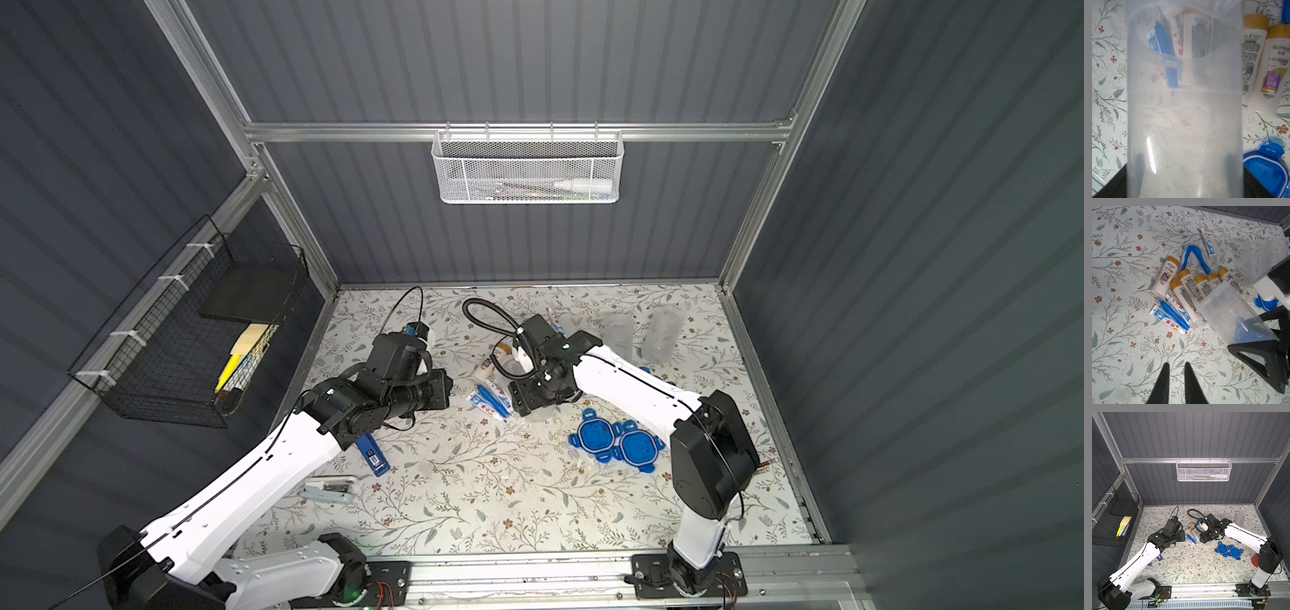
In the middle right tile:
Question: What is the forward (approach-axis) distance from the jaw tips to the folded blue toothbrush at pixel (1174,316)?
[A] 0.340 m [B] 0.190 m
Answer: B

